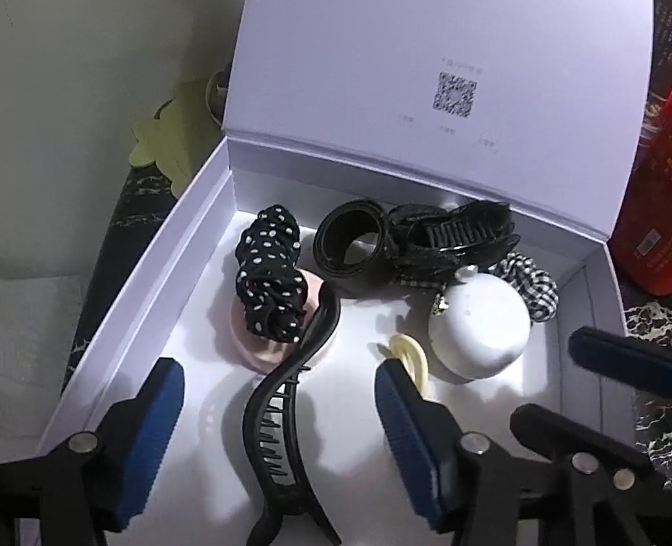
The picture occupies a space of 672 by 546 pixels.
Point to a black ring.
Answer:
(351, 247)

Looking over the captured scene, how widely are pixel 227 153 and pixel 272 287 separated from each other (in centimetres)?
9.4

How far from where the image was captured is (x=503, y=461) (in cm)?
7.1

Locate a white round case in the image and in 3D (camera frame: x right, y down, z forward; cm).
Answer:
[480,329], at (6.7, 2.6, 17.3)

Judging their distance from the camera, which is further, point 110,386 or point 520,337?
point 520,337

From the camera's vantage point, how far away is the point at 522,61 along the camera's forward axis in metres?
0.161

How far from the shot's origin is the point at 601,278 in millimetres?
186

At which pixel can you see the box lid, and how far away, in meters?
(435,37), 0.163 meters

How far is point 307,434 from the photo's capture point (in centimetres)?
16.9

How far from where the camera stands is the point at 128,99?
33.0 centimetres

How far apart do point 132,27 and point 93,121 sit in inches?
4.81

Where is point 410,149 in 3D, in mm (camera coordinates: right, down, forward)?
(38, -60, 187)

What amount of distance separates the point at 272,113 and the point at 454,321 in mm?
134

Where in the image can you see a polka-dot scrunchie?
(270, 273)

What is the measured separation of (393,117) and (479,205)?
0.060m

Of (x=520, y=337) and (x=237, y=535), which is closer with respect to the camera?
(x=237, y=535)

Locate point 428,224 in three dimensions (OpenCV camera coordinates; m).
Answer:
(0.044, -0.022, 0.183)

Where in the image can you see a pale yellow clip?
[410, 353]

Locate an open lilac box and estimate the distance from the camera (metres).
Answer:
(139,296), 0.149 metres

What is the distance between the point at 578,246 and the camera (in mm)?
196

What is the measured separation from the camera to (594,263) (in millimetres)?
194

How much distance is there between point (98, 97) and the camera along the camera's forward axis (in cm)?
32.0

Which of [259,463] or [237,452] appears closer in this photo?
[259,463]
